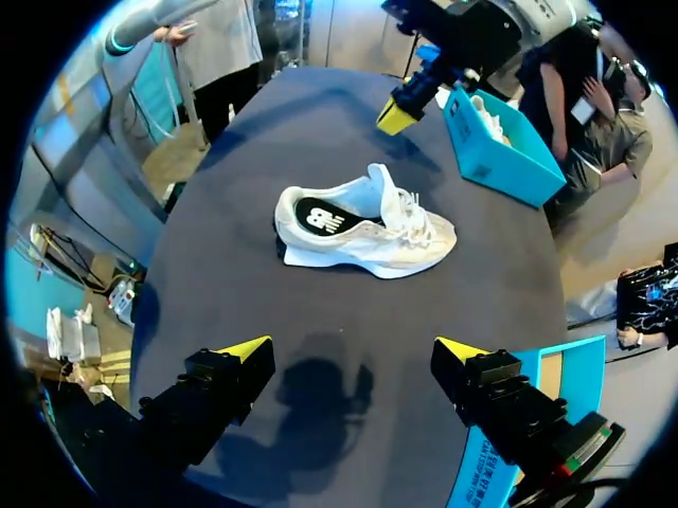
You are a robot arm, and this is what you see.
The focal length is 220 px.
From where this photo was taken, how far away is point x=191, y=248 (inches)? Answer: Roughly 13.2 inches
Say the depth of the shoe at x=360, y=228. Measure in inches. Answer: Roughly 10.3 inches
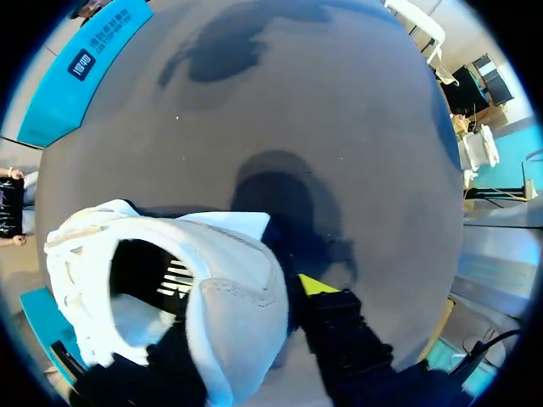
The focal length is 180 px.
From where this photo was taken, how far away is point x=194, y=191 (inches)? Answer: Roughly 5.9 inches
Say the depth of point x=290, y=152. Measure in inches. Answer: Roughly 5.9 inches
